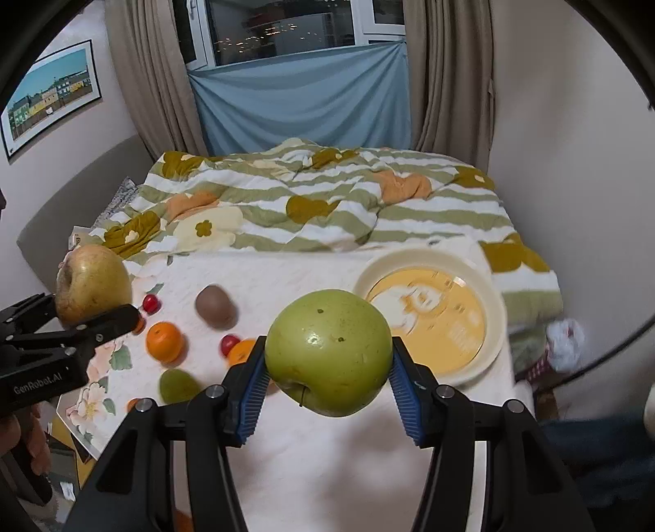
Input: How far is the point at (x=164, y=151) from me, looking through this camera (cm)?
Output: ~125.0 cm
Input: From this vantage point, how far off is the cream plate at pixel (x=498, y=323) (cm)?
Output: ~25.1 cm
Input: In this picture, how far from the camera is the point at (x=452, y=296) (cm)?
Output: ~31.3 cm
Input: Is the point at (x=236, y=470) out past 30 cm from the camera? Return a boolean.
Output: false
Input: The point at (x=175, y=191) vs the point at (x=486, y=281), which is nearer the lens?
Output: the point at (x=486, y=281)
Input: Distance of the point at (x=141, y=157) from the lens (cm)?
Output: ~119.7 cm
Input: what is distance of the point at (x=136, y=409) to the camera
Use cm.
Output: ~5.5 cm
